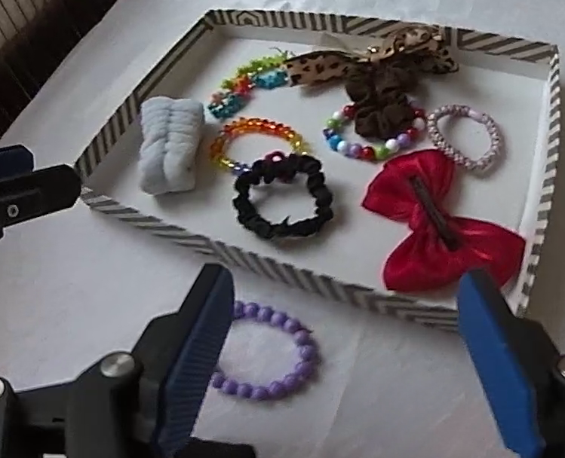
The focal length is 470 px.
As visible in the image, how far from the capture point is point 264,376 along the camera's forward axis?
25.7 cm

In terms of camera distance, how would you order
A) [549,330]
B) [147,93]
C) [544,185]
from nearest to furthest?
1. [549,330]
2. [544,185]
3. [147,93]

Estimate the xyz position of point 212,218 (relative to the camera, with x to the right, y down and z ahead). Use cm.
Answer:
(-5.0, -0.7, 32.5)

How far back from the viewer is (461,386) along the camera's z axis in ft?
0.735

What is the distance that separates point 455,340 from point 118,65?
44.0cm

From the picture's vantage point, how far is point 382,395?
23.4 cm

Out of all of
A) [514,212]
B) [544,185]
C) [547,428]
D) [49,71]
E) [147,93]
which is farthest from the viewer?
[49,71]

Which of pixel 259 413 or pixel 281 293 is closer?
pixel 259 413

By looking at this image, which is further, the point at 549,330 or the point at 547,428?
the point at 549,330

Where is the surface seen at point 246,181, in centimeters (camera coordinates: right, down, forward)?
(-2.5, -3.2, 31.5)

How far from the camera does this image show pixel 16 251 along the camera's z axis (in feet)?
1.181

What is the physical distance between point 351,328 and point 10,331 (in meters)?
0.263

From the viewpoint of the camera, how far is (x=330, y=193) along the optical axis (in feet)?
0.961

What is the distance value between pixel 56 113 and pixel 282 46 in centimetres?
26.0

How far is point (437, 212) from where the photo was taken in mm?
257

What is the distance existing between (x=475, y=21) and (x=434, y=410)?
1.106 feet

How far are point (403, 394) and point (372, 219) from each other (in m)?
0.114

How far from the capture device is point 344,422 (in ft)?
0.760

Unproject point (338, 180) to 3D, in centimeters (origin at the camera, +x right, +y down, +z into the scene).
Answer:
(3.8, -3.3, 31.4)

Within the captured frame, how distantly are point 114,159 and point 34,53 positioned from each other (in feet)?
1.193

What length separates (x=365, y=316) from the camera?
26.0 cm

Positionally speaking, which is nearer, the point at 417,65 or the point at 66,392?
the point at 66,392

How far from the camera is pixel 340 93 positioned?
360mm
